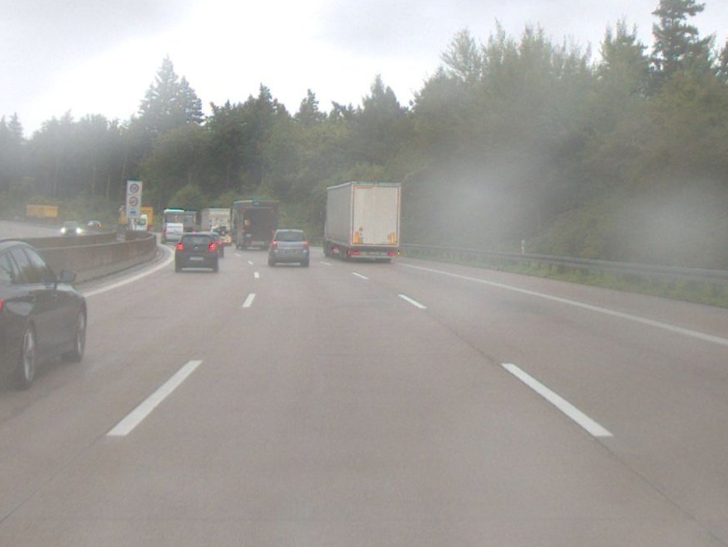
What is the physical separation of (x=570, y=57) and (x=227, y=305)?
49.4m

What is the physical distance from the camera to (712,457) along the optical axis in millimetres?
9142

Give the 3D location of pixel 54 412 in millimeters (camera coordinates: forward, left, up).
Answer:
(11186, 2568, -1100)

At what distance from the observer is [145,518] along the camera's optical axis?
7293 millimetres

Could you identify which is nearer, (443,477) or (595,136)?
(443,477)

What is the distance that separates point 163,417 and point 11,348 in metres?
1.36

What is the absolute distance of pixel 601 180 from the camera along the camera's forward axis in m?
66.7

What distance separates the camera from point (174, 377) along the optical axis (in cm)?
1409

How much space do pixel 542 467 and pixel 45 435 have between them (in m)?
3.82

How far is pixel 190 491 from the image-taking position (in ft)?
26.4

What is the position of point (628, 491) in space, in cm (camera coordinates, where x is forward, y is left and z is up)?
(795, -157, -123)

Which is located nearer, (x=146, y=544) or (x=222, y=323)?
(x=146, y=544)

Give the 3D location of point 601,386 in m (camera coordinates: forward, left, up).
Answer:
(13.47, -2.40, -1.09)

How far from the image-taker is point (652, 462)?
9094 mm

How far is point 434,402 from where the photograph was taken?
39.6 ft

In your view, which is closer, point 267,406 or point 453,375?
point 267,406

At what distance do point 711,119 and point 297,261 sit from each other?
23628mm

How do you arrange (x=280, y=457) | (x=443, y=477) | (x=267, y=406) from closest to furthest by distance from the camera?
(x=443, y=477) < (x=280, y=457) < (x=267, y=406)

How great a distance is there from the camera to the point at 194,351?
17.1 metres

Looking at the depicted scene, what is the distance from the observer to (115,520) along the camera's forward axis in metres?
7.07

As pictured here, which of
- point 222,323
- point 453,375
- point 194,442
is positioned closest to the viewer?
point 194,442

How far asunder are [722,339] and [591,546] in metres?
13.7

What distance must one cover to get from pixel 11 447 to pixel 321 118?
57.4 metres
